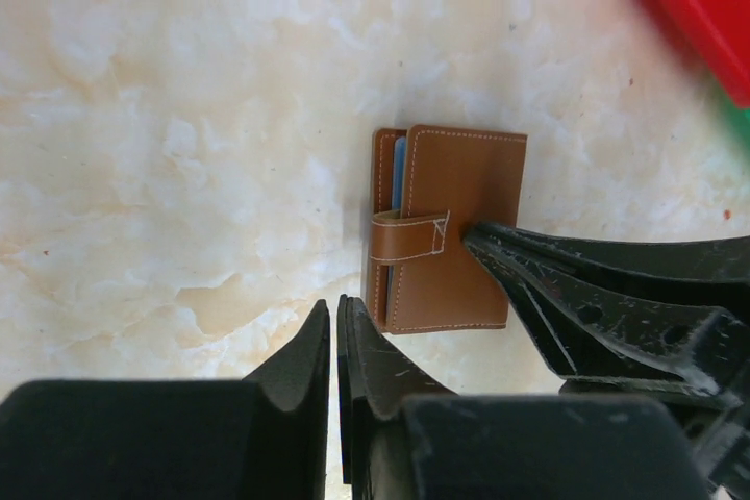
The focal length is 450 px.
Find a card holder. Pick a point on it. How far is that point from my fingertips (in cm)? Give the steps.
Where the fingertips would meet: at (340, 308), depth ≈ 14.9 cm
Card holder: at (432, 292), depth ≈ 23.0 cm
Ahead = object depth − fingertip depth = 23.0 − 14.9 = 8.1 cm
Right of the fingertips ≈ 4.7 cm
Down from the fingertips ≈ 0.2 cm
Distance = √(ahead² + right² + down²) = √(8.1² + 4.7² + 0.2²) = 9.4 cm
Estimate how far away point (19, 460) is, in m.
0.030
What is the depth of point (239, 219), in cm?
21.0
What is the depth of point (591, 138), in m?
0.253
